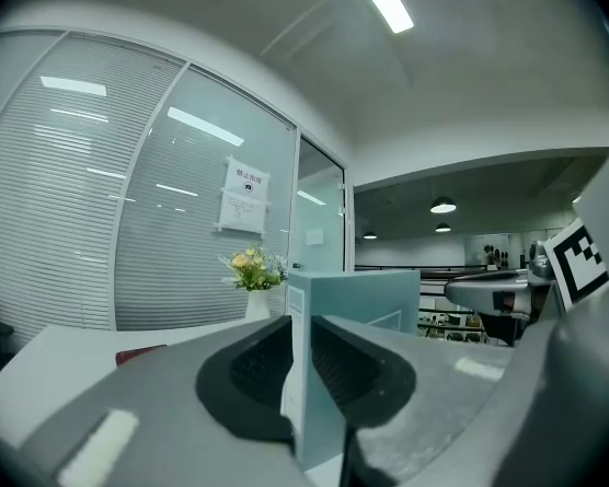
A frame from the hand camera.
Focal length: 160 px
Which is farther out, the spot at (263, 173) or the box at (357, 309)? I think the spot at (263, 173).
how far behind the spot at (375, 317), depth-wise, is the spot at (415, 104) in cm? 133.9cm more distance.
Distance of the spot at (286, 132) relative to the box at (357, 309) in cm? I get 154.9cm.
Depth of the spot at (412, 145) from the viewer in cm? Around 161.2cm.
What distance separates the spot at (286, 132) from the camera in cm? 128.8cm.
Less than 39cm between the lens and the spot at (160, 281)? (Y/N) N
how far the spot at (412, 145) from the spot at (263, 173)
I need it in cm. Close to 181.5cm.
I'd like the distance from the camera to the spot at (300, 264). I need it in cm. Roughly 231.9cm.
